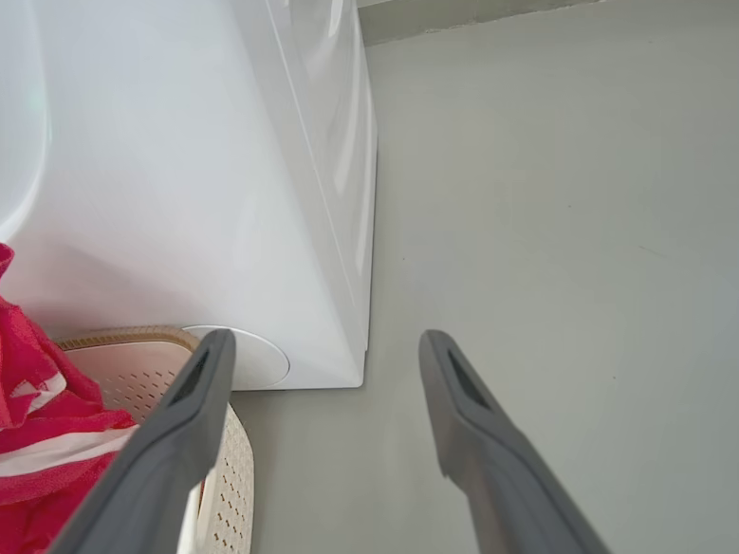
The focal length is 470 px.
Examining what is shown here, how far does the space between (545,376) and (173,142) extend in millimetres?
342

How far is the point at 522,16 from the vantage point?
0.803 meters

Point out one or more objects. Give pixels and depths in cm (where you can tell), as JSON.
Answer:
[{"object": "white washing machine", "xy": [160, 163], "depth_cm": 23.0}, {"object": "basket", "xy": [227, 468]}]

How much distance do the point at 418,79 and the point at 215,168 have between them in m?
0.597

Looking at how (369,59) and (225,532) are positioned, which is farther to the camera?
(369,59)

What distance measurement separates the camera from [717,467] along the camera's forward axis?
13.68 inches

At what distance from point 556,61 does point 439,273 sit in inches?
16.44

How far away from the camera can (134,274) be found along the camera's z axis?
299mm

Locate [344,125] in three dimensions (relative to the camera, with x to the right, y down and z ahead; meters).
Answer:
(-0.021, -0.130, 0.399)

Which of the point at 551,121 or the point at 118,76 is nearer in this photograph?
the point at 118,76

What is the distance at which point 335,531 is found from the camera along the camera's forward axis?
1.173ft

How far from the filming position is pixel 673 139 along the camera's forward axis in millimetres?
556

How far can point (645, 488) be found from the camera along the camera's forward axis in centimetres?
34.6

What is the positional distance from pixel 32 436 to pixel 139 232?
0.129m

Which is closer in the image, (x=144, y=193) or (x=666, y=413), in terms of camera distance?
(x=144, y=193)

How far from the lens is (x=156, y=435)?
0.069 metres

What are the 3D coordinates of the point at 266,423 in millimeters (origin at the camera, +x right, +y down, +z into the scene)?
(-95, 135, 424)

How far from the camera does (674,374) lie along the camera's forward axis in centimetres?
39.4
